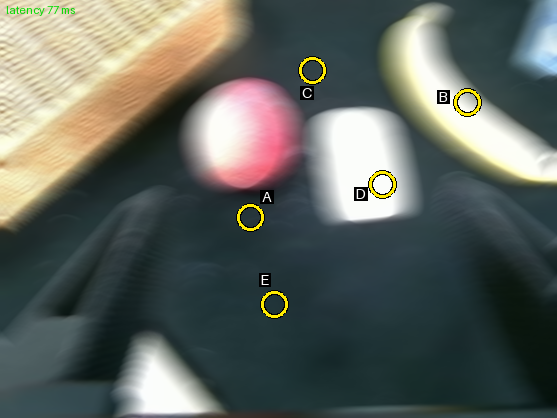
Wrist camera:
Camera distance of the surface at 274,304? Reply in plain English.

The depth is 0.27 metres.

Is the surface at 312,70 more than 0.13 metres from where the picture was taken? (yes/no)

Yes.

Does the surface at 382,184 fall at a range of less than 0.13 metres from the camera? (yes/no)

No.

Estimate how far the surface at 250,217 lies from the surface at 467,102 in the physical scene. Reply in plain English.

About 0.19 metres apart.

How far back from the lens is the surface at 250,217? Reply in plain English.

About 0.28 metres.

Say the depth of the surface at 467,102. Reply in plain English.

0.29 metres or so.

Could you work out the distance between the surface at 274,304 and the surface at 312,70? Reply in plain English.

That's roughly 0.19 metres.

